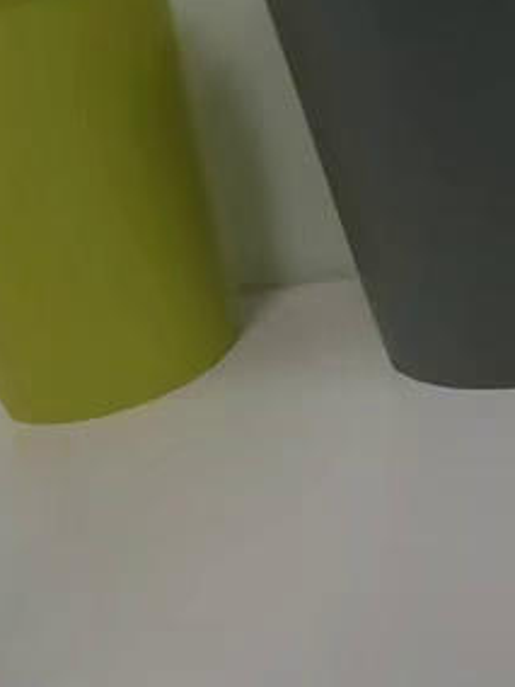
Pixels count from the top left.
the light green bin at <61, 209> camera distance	49.7 centimetres
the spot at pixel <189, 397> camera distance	53.8 centimetres
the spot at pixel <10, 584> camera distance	40.1 centimetres
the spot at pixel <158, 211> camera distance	52.6 centimetres
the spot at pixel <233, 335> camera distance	60.2 centimetres
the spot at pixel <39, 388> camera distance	54.7 centimetres
